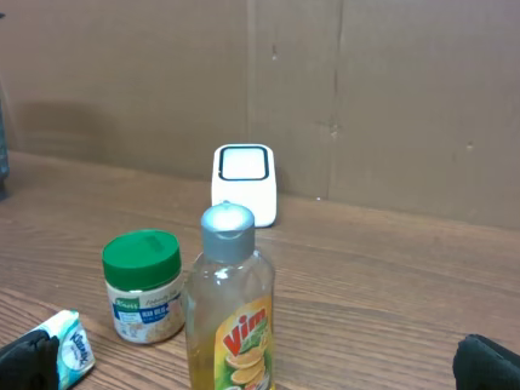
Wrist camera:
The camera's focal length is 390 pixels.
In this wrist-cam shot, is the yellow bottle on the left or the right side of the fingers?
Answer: It's left for the yellow bottle.
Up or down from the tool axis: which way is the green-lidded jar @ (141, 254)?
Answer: You'd move down.
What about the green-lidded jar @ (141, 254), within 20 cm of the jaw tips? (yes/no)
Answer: no
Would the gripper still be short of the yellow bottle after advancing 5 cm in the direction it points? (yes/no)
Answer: yes
